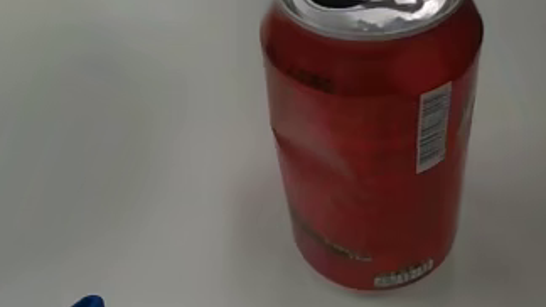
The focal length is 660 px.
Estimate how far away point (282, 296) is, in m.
0.26
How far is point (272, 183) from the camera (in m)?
0.30
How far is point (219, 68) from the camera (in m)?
0.35
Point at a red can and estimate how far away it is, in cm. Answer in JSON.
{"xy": [373, 71], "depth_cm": 17.3}
